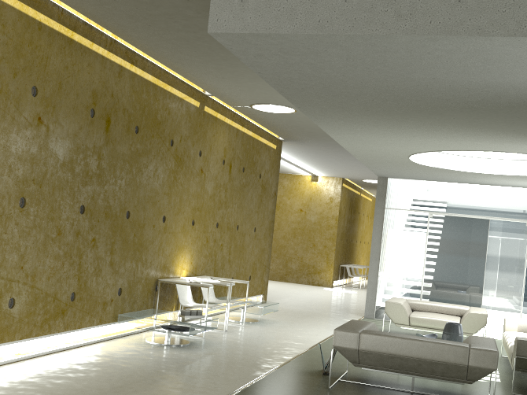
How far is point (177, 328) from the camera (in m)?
8.07
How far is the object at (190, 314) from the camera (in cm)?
842.4
